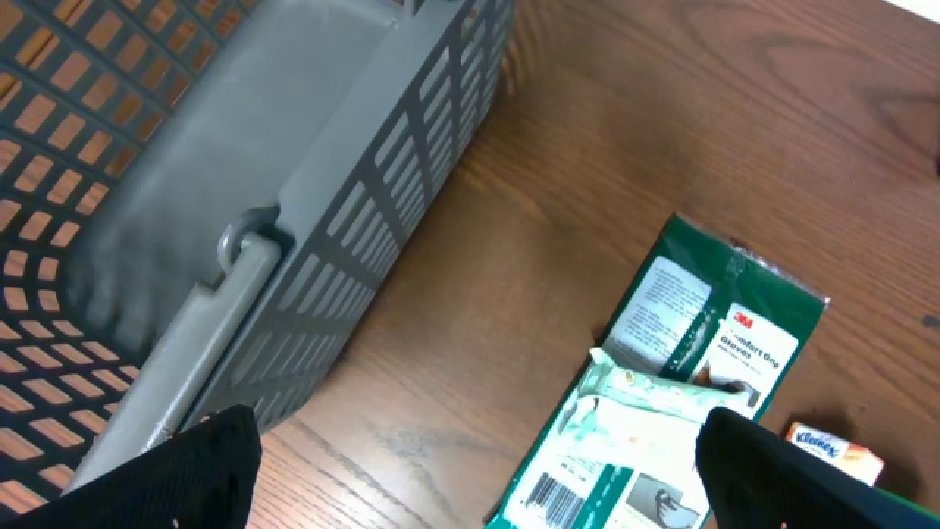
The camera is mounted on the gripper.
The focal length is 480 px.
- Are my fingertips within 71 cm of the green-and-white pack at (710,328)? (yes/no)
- yes
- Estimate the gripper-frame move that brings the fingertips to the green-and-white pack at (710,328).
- Shift 0.188 m to the right, 0.140 m down and 0.248 m forward.
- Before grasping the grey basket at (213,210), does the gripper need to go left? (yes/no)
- yes
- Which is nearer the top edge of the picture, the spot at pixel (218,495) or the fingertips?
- The fingertips are nearer the top of the picture than the spot at pixel (218,495).
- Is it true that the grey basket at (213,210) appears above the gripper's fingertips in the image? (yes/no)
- Yes.
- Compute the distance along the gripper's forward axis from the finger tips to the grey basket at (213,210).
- 0.307 m along the approach axis.
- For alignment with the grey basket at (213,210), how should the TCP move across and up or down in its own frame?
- Aligning the claw with the grey basket at (213,210) in the gripper's own frame takes 0.219 m to the left and 0.062 m down.
